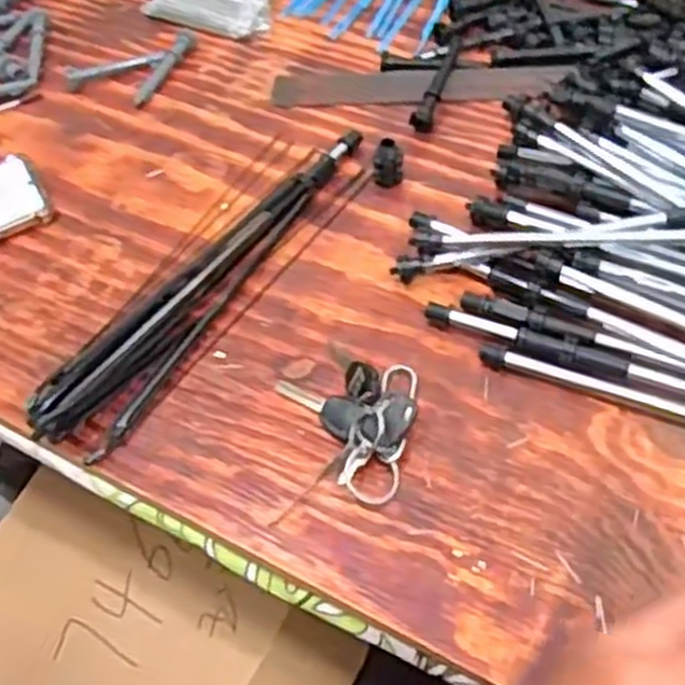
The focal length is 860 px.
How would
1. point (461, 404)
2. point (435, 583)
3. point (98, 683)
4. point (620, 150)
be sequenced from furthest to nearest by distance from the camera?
1. point (98, 683)
2. point (620, 150)
3. point (461, 404)
4. point (435, 583)

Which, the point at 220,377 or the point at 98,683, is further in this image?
the point at 98,683

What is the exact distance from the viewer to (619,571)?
47.5 cm

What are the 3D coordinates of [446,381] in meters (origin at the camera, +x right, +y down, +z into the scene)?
(0.068, 0.025, 0.557)

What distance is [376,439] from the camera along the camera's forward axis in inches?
20.24

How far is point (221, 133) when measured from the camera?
712mm

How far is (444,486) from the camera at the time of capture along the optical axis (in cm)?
51.6

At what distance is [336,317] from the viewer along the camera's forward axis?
1.962ft

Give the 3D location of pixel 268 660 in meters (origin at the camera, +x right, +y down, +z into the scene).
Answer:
(-0.057, 0.246, 0.690)

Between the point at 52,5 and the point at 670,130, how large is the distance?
1.972ft

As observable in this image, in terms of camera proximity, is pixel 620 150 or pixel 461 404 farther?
pixel 620 150

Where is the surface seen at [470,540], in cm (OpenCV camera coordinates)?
(7.3, 11.2, 49.6)

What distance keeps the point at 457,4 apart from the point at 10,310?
47.2 centimetres

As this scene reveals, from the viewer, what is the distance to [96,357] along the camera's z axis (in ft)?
1.85

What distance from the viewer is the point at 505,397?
544mm

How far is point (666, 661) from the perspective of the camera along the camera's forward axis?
0.37 m

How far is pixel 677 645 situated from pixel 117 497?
1.114 ft

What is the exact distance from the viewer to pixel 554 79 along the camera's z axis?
684 millimetres

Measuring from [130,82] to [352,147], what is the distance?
8.86 inches

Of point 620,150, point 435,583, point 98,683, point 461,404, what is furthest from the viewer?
point 98,683

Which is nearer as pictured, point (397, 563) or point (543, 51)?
point (397, 563)

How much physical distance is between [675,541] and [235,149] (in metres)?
0.44

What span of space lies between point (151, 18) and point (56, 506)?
1.515 feet
